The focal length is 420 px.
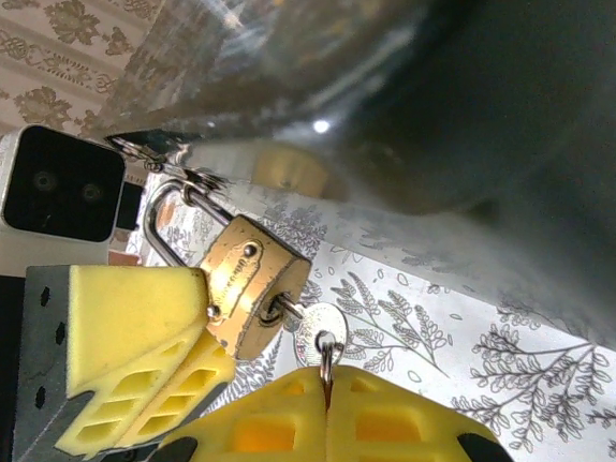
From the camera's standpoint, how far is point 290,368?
213 millimetres

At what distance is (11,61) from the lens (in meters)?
0.607

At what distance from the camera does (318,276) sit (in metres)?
0.214

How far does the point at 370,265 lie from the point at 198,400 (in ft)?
0.291

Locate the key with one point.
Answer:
(320, 330)

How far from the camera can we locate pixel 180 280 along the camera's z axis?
0.363 feet

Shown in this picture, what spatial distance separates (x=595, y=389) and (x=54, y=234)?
0.619ft

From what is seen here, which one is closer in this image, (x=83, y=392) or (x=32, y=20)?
(x=83, y=392)

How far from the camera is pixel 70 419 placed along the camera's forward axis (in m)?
0.108

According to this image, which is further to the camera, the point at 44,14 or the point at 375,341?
the point at 44,14

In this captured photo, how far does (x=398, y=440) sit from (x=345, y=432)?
0.048 feet

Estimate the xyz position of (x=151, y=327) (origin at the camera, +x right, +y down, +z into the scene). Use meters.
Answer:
(-0.039, 0.024, 0.106)

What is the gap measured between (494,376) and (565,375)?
21mm

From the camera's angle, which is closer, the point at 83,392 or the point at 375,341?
the point at 83,392

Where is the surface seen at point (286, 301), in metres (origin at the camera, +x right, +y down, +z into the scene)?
(-0.005, 0.018, 0.104)

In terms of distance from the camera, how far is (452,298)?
145 millimetres

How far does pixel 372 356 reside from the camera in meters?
0.169

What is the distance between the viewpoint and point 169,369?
0.114 meters
